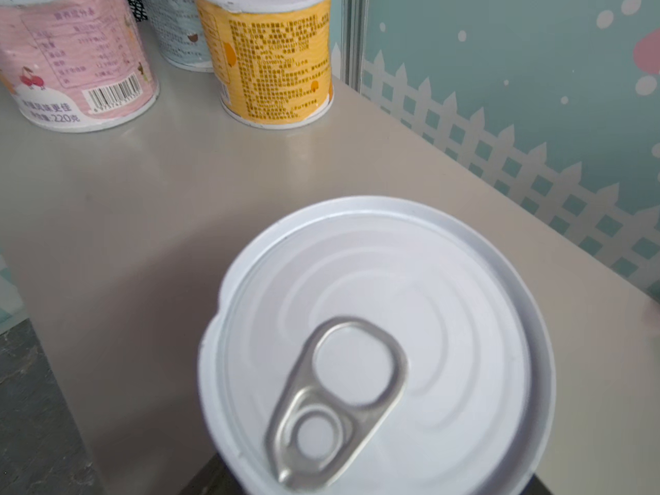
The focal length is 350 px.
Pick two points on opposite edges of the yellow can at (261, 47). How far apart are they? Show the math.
Actual size ≈ 6.4 cm
Edges: (209, 47), (328, 47)
Size in the image = 328 - 209 = 119 px
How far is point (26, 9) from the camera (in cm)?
15.2
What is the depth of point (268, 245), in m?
0.092
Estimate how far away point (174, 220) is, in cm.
16.7
